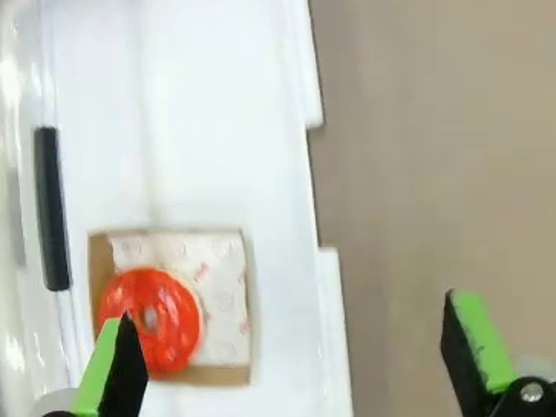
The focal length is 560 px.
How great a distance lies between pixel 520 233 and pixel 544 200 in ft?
0.115

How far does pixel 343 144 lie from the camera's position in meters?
0.458

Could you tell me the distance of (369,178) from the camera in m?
0.455

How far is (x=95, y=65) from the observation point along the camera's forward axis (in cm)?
49.0

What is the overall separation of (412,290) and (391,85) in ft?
0.561

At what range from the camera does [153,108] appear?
1.572ft

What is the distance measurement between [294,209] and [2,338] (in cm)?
31.8

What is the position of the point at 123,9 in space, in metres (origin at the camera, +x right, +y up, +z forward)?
(-0.144, 0.184, 0.480)

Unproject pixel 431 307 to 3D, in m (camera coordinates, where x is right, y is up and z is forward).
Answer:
(0.128, -0.083, 0.448)

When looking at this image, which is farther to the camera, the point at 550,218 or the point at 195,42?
the point at 195,42

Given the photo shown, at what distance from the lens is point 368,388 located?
45.7 cm

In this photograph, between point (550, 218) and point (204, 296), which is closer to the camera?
point (550, 218)

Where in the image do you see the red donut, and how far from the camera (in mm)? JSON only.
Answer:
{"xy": [150, 318], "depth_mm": 462}

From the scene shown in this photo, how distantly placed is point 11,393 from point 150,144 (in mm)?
285

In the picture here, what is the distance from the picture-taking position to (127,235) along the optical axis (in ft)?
1.568

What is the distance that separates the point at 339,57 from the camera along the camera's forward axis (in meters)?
0.455

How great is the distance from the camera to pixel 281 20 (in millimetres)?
451
